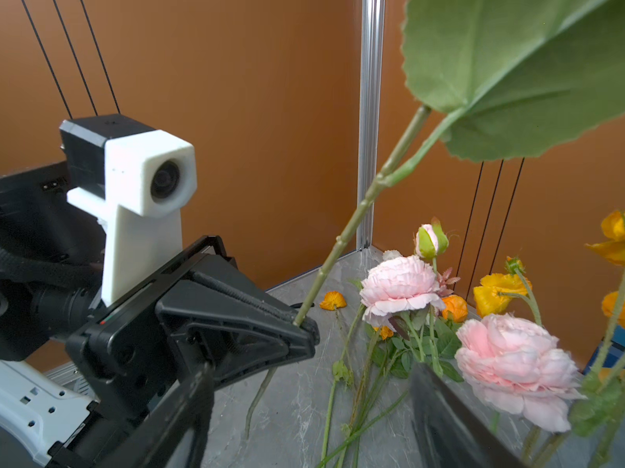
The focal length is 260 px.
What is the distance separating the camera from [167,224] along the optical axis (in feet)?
0.49

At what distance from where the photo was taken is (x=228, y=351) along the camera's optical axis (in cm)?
16.2

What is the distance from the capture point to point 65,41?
0.42m

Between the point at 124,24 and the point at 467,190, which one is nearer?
the point at 124,24

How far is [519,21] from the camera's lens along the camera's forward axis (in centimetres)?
6.2

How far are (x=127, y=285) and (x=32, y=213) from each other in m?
0.07

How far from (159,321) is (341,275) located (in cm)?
70.2

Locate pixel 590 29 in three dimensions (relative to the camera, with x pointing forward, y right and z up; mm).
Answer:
(59, 64, 44)

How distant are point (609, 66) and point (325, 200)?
2.560 ft

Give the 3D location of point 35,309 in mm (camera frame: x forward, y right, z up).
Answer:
(170, -179, -46)

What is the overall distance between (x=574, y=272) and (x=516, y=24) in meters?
0.64

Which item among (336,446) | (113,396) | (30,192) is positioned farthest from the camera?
(336,446)

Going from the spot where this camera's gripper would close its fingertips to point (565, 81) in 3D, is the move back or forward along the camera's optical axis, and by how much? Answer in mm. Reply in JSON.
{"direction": "back", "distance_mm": 30}

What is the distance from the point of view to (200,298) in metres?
0.14

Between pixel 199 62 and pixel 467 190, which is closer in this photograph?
pixel 199 62

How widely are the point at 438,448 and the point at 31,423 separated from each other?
1.525 ft

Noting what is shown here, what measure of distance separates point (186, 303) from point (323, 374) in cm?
48.1

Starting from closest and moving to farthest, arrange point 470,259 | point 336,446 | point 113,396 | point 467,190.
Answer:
point 113,396 < point 336,446 < point 467,190 < point 470,259

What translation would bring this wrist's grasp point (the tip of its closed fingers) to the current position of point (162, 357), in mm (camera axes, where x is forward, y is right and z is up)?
(48, -79, -14)

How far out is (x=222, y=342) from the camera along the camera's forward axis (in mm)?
158

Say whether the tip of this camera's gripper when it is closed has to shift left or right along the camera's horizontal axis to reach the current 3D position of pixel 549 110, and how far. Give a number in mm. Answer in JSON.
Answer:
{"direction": "right", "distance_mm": 66}

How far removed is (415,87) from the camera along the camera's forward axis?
0.256 feet

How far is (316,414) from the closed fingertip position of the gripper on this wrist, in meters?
0.46

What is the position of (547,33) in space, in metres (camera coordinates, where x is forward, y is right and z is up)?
(0.061, 0.055, 0.044)

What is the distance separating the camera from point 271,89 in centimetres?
62.5

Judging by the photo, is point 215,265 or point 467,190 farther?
point 467,190

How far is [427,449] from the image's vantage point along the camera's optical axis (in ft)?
0.28
